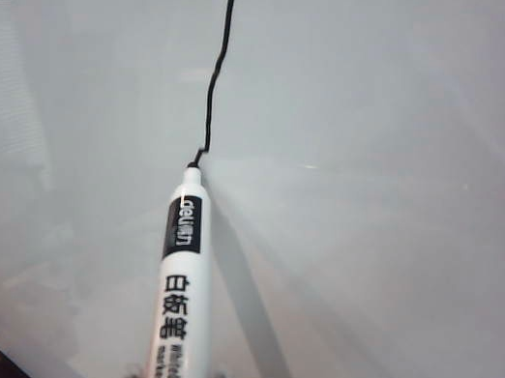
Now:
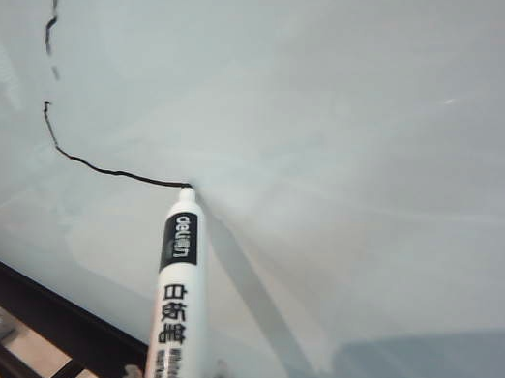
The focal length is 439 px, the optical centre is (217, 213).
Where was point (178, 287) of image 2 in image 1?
moved
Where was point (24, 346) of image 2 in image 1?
out of view
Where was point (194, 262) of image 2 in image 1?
moved
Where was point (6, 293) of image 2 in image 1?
out of view
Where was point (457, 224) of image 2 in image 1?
out of view
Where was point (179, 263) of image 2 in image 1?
moved
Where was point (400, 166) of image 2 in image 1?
out of view
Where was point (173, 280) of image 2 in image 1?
moved
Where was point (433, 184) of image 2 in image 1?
out of view
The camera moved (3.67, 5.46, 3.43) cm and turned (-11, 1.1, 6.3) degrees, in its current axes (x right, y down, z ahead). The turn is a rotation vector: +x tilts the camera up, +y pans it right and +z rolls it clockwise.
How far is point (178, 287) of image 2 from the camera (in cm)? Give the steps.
Match in image 1: it moved, so can't triangulate
Depth ~ 11.3 cm
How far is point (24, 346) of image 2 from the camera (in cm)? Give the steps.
Match in image 1: out of view, so can't triangulate
Depth ~ 136.2 cm
